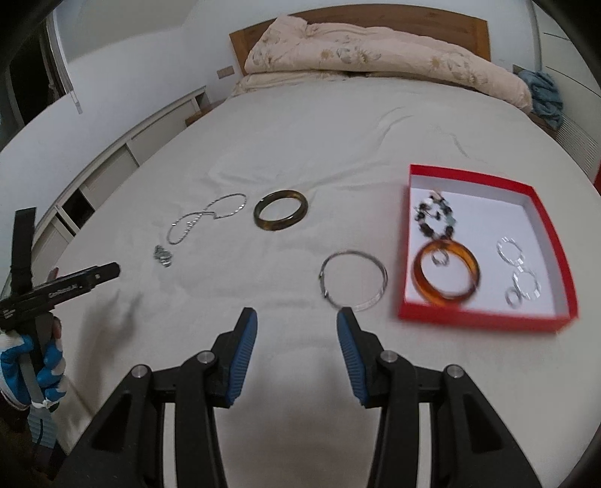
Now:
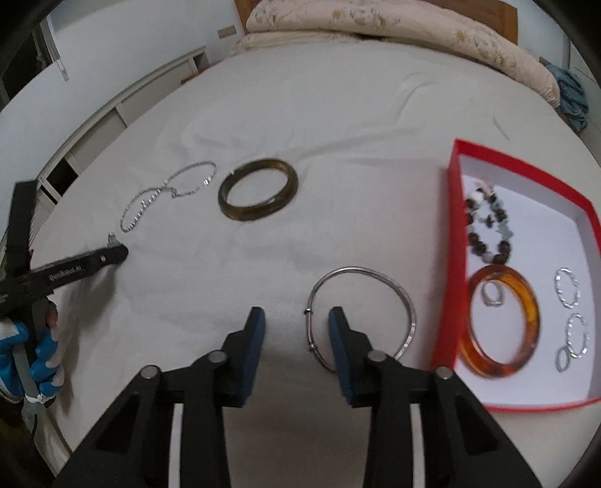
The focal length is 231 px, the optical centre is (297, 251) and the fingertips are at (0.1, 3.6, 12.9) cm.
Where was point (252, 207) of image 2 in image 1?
[279, 221]
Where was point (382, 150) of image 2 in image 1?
[364, 178]
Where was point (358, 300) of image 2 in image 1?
[351, 269]
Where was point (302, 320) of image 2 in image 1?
[317, 280]
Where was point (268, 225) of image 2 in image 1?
[290, 231]
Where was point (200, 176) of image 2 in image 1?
[234, 204]
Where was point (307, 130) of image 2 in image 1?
[312, 167]
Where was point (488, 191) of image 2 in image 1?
[437, 196]
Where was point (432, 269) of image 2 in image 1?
[396, 247]
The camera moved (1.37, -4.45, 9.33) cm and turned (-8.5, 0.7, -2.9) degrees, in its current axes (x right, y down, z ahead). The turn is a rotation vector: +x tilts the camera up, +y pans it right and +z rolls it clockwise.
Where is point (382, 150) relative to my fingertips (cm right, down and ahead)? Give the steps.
Same point in image 1: (364, 178)
Lens distortion: too large to triangulate
Depth by eye: about 20.3 cm
Right of the camera: about 8.5 cm
Down from the camera: about -10.0 cm
Offset = (right, down, depth) - fingertips = (8.5, -10.0, 20.3) - (0.1, 3.6, 12.9) = (8.4, -13.6, 7.4) cm
Between the fingers? no
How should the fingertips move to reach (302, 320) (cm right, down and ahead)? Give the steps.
Same point in image 1: (317, 280)
Lens distortion: small
Without the rotation = (317, 280) rotated by (8.5, -0.7, 2.9) degrees = (313, 246)
Disparity in y = 246 - 320 = -74 px
Pixels from centre = 246 - 251 = -5 px
Depth = (focal length * move down - pixels from centre * move ahead) / disparity = (231 * (-4.45) - (-5) * 9.33) / (-74) = (-1027.95 - (-46.65)) / (-74) = -981.3 / (-74) = 13.3 cm
Right of the camera = (x - centre x) * depth / focal length = (302 - 297) * 13.3 / 231 = 0.3 cm
Down from the camera = (y - centre y) * depth / focal length = (320 - 251) * 13.3 / 231 = 4.0 cm
Offset = (right, down, depth) - fingertips = (0.3, 4.0, 13.3) - (0.1, 3.6, 12.9) = (0.2, 0.4, 0.4) cm
Between the fingers? yes
